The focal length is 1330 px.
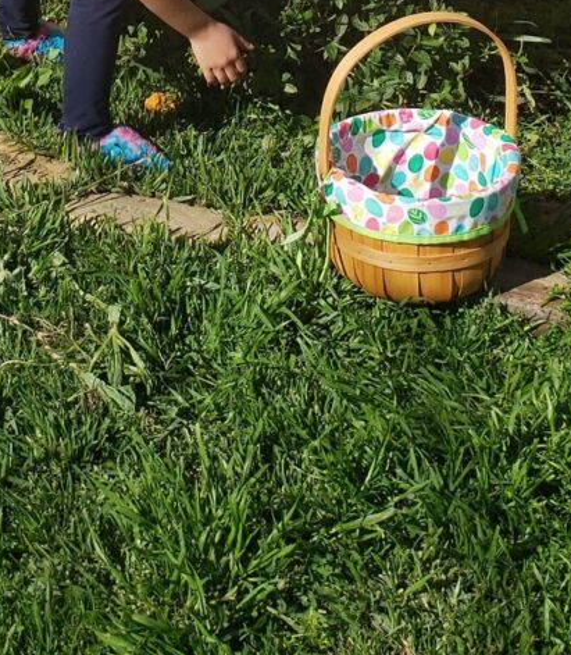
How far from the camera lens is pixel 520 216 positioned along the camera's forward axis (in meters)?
3.00

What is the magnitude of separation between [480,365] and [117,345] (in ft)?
2.43

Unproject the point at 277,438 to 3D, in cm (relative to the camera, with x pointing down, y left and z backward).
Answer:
(21, 2, -255)

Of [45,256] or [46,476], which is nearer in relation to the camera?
[46,476]

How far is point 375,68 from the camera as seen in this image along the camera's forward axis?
356 cm

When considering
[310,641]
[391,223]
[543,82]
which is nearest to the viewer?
[310,641]

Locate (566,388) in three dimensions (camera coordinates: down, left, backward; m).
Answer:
(0.12, -0.54, -2.63)

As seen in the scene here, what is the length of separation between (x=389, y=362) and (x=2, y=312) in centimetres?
83

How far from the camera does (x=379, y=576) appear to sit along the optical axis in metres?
2.32

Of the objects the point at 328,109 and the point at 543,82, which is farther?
the point at 543,82

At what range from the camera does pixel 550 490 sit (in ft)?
8.16

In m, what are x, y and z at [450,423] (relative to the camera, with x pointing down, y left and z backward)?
(0.18, -0.31, -2.56)

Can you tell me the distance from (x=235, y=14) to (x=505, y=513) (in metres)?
1.77

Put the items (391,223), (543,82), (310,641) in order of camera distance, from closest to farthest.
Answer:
(310,641) < (391,223) < (543,82)

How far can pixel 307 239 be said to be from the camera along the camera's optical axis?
2979 millimetres

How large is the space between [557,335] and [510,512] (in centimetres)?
57

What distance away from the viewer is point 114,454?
8.30ft

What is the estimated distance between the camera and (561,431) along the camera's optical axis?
99.7 inches

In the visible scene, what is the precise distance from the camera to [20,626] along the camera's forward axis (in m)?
2.15

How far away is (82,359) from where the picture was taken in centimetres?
269

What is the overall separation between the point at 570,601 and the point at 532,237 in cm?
117

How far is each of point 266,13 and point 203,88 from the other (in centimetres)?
29
